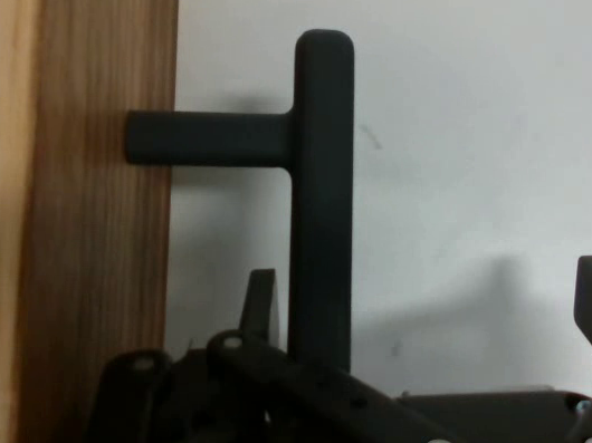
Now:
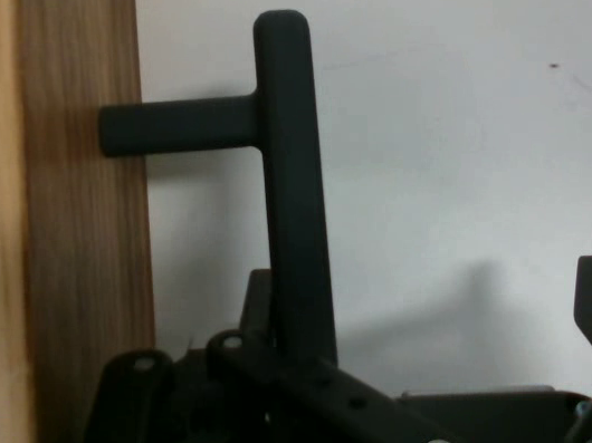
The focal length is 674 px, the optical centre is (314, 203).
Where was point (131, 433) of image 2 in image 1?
on the gripper
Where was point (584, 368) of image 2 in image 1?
out of view
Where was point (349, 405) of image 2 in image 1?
on the gripper
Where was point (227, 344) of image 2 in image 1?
on the gripper
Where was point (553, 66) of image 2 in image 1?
out of view
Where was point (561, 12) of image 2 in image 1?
out of view
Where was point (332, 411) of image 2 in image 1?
on the gripper
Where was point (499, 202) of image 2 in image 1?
out of view
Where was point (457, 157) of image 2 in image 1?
out of view
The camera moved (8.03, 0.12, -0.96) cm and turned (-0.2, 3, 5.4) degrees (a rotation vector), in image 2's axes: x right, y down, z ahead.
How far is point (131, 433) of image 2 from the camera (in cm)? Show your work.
In image 1: it moves with the camera, so can't triangulate
Estimated depth ≈ 10.6 cm
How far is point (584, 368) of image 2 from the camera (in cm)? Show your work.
In image 1: out of view, so can't triangulate
Estimated depth ≈ 22.9 cm
